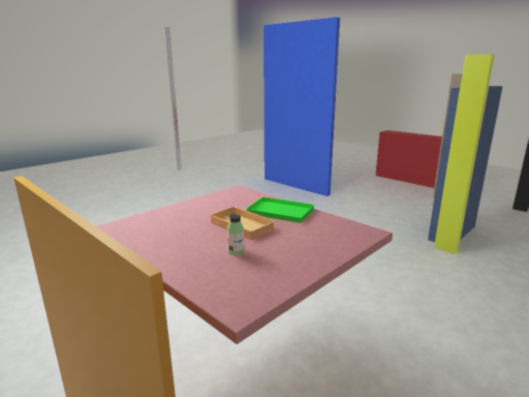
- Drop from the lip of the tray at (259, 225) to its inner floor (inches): 1
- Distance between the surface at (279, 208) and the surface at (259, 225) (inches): 7
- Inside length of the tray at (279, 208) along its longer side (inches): 8
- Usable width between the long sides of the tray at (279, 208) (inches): 5
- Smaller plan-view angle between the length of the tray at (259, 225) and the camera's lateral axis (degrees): 44
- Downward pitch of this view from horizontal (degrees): 19
